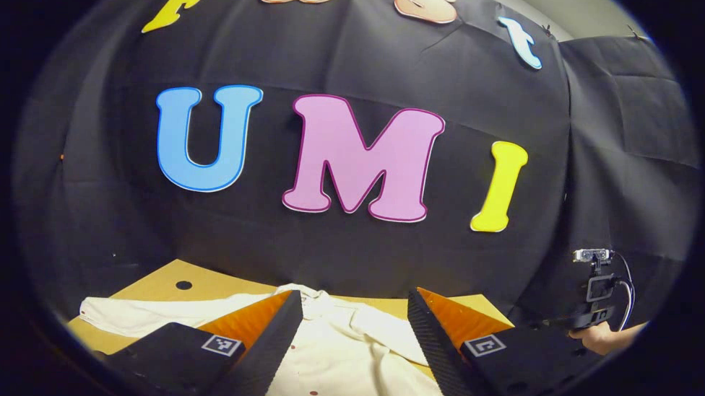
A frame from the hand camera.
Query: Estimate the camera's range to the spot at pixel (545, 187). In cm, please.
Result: 58.1 centimetres
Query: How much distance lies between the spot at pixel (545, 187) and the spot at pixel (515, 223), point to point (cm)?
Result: 18.8 centimetres
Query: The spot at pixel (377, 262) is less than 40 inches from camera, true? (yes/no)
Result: yes
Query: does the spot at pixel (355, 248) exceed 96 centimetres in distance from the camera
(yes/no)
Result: no
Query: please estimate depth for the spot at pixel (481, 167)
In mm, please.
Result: 553 millimetres
